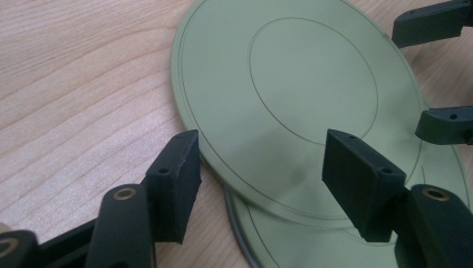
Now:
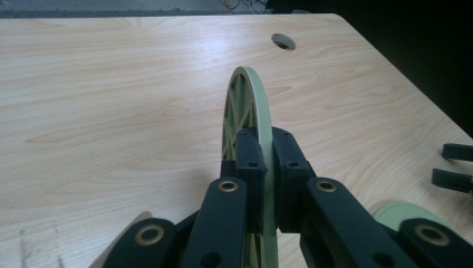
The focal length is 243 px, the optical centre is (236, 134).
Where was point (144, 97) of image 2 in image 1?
out of view
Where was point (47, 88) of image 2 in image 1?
out of view
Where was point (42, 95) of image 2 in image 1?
out of view
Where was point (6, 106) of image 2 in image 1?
out of view
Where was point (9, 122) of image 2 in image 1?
out of view
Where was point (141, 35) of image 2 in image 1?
out of view
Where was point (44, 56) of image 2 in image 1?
out of view
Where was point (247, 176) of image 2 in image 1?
on the gripper
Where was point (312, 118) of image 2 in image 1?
out of view
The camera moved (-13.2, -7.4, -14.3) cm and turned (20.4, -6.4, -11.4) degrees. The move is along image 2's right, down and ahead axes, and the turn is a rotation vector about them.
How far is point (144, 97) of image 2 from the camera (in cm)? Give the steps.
Same point in image 1: out of view, so can't triangulate
Depth by eye ≈ 28.4 cm
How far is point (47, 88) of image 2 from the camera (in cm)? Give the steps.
Same point in image 1: out of view, so can't triangulate
Depth by eye ≈ 25.3 cm
